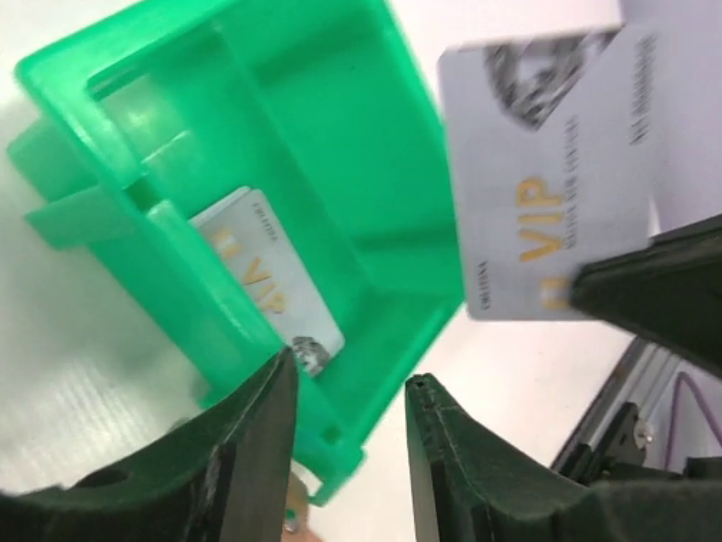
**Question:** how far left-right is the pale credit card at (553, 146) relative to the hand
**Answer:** right 53 mm

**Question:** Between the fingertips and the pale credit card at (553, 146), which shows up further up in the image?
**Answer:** the pale credit card at (553, 146)

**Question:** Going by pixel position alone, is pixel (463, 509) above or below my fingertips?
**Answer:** below

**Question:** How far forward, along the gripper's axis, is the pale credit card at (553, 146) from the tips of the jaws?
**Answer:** ~46 mm

